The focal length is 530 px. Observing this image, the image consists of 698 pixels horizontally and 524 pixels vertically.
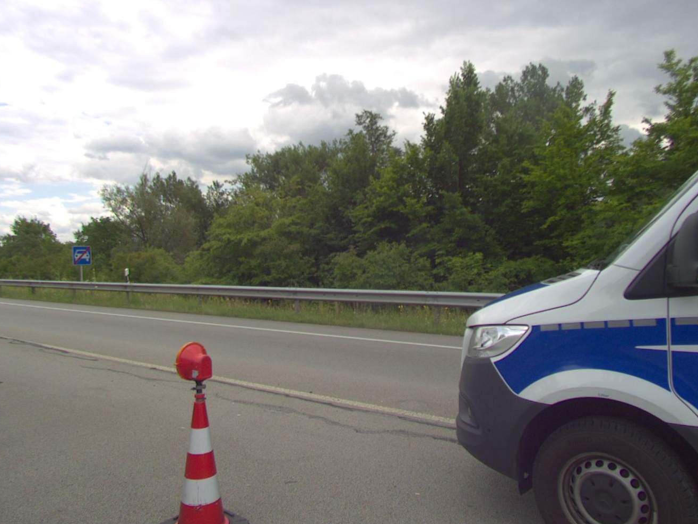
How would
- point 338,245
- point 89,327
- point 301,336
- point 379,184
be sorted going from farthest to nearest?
point 338,245
point 379,184
point 89,327
point 301,336

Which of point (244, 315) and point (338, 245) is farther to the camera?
point (338, 245)

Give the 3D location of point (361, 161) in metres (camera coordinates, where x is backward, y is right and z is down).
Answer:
(-21.73, 0.50, -3.98)

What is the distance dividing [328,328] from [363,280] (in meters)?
4.83

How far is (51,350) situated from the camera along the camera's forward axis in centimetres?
904

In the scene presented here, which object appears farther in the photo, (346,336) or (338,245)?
(338,245)

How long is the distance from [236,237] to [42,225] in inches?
2082

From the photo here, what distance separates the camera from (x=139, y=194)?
52.7 m

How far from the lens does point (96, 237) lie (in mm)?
52170

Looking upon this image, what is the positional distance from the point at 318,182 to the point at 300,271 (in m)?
4.32

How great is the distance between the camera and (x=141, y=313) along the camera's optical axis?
15773 millimetres

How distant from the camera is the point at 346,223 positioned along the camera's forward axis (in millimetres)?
22600

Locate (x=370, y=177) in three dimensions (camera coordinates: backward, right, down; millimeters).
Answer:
(-19763, 769, -3047)

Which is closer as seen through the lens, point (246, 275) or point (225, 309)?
point (225, 309)

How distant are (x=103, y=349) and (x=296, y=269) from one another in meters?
11.0

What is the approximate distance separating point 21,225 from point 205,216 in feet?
77.9

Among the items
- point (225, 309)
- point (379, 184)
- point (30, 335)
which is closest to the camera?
point (30, 335)

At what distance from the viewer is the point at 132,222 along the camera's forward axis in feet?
164

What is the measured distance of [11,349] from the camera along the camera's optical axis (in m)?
9.20

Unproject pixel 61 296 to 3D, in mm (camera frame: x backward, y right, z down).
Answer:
(-20984, -11696, 1368)

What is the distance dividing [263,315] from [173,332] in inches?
121

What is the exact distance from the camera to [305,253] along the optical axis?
2329cm

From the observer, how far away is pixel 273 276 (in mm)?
18915
